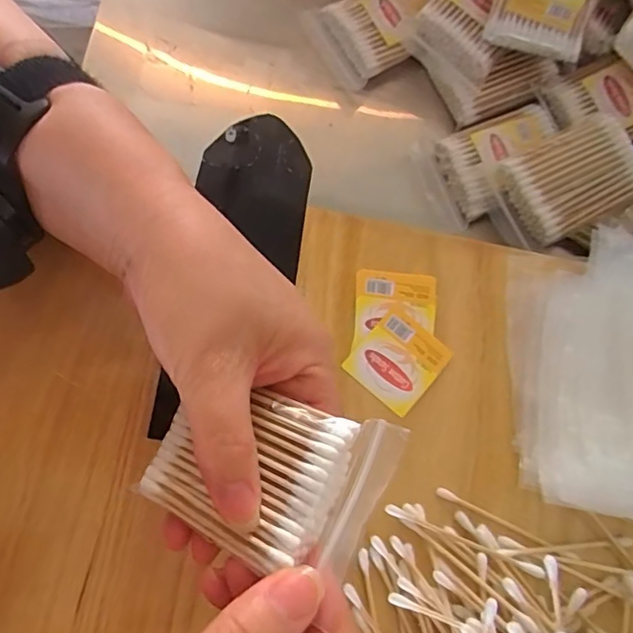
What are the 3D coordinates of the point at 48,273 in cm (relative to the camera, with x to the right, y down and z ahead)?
(-14.1, -2.2, 27.5)

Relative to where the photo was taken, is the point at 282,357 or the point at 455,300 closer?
the point at 282,357

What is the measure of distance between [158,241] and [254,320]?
0.05m

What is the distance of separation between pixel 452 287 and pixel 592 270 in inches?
2.60

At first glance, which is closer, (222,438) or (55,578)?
(222,438)

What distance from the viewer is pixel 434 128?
375 mm

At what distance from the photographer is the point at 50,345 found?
26.3 centimetres

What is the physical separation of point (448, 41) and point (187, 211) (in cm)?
24.2

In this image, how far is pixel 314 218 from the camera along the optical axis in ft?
0.96

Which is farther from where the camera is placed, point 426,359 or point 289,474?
point 426,359

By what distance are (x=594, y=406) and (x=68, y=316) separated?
0.26m

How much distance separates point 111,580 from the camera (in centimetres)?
24.1

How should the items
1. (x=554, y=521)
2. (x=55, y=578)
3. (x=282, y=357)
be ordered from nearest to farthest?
1. (x=282, y=357)
2. (x=55, y=578)
3. (x=554, y=521)

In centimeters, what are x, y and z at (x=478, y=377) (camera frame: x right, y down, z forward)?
(8.2, 3.1, 28.4)

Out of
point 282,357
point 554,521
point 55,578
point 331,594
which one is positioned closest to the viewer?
point 331,594

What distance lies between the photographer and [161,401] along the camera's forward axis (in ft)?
0.87

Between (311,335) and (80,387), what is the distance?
130mm

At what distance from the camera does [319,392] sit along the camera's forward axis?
20.3 centimetres

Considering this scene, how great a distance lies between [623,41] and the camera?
0.34m

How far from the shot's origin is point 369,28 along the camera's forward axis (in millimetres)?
372

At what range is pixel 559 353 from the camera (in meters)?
0.28

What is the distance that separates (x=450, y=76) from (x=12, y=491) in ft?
1.15

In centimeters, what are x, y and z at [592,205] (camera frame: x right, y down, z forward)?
(16.3, -6.6, 34.0)
